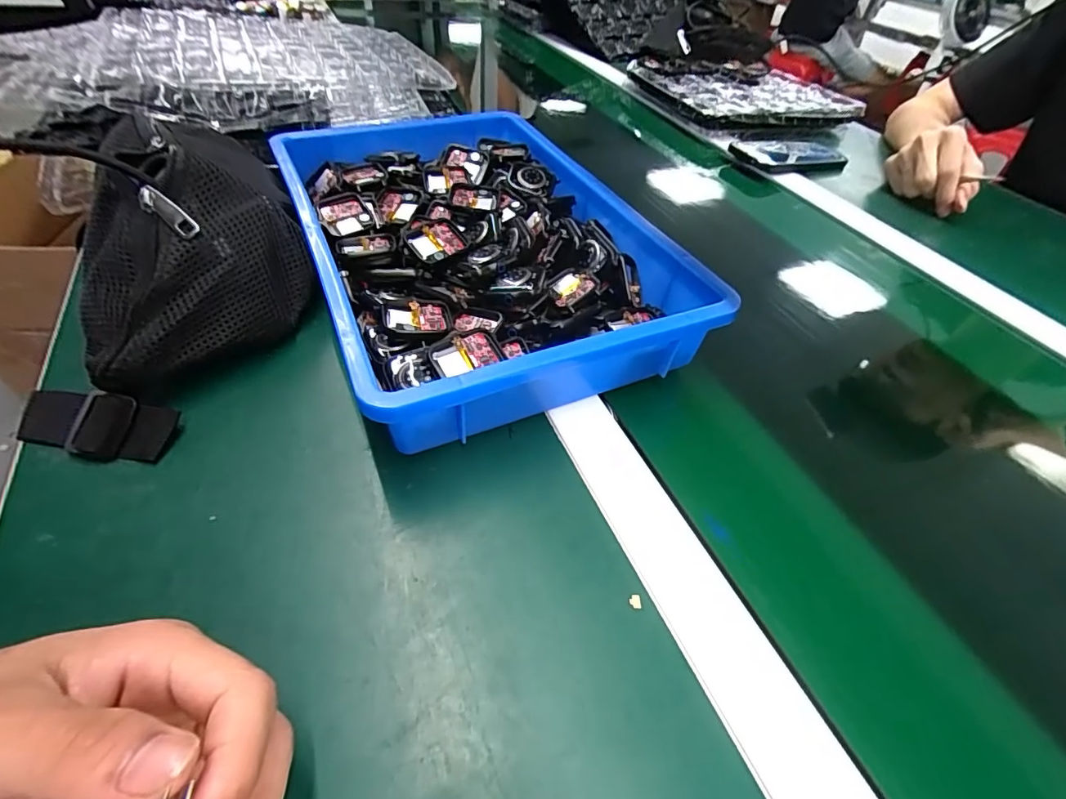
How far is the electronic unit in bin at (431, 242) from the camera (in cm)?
37.9
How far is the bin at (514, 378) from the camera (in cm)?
41.6
